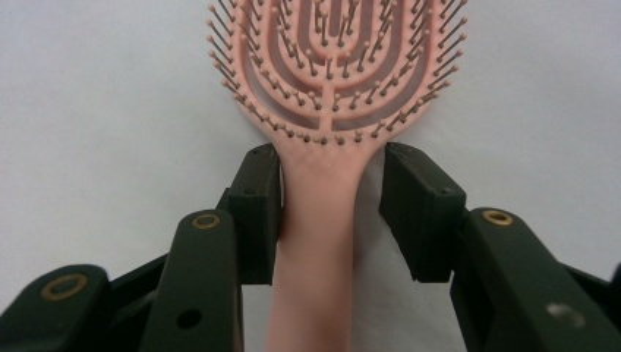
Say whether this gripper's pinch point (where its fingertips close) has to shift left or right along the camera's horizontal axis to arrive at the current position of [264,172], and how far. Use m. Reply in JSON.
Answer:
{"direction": "left", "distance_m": 0.021}

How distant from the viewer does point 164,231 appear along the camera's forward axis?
116mm

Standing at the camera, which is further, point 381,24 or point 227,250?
point 381,24

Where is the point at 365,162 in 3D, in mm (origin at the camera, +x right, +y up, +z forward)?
(16, 4, 89)

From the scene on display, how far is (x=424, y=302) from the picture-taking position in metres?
0.110

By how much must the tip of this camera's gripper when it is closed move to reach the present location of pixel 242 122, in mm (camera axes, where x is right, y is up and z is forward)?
(-33, 28, 0)

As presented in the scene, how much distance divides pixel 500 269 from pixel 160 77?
0.386 ft

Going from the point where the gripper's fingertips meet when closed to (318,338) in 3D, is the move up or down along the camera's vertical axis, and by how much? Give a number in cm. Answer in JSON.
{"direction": "down", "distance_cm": 3.5}

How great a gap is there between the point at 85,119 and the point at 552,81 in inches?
6.50

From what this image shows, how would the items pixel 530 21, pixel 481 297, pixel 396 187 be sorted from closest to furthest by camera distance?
1. pixel 481 297
2. pixel 396 187
3. pixel 530 21

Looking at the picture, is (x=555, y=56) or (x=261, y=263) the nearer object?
(x=261, y=263)

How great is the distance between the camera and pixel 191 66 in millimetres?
114

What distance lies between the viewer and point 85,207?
11.7cm

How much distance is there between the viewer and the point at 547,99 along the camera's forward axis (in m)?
0.106

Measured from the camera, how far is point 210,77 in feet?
0.371

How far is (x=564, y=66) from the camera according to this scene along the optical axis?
10.5 centimetres

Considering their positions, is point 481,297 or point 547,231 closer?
point 481,297

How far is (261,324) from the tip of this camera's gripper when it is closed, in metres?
0.052

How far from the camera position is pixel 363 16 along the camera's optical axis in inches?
3.48

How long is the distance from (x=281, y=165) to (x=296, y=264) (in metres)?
0.029

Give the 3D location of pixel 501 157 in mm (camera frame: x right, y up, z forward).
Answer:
(65, 7, 107)

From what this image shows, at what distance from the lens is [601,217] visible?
0.105 metres

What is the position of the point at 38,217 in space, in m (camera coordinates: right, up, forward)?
(-0.102, -0.015, 0.118)

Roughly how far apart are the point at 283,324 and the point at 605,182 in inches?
4.50

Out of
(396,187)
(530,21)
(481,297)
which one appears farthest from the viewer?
(530,21)

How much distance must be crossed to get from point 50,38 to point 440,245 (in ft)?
0.490

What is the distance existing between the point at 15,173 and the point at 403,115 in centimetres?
14.1
